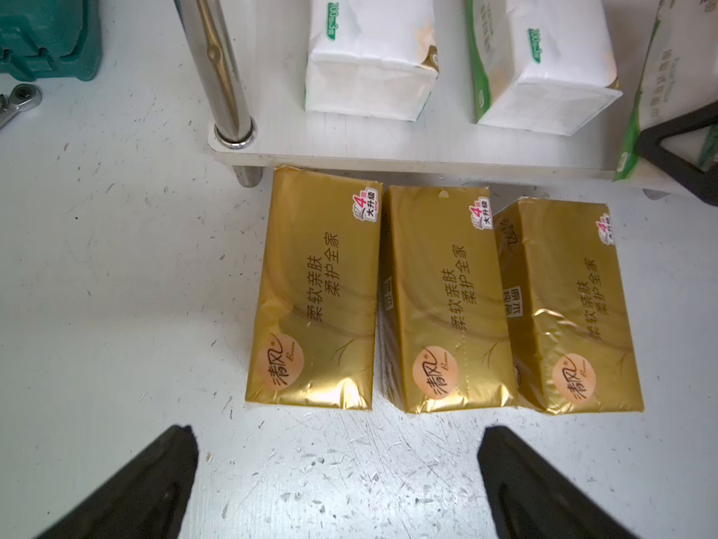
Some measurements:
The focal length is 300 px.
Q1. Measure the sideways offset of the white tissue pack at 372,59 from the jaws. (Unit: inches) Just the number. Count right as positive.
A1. 0.8

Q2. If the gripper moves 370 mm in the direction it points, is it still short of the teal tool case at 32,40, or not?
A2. no

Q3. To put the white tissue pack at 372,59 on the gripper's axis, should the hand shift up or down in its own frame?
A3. up

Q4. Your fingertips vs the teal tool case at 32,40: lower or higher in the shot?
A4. lower

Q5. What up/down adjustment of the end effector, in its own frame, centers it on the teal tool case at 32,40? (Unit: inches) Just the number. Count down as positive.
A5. -5.3

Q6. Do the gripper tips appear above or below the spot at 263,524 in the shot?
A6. above

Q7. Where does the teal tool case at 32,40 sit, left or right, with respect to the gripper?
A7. left

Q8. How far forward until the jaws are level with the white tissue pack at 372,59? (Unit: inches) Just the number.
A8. 6.6

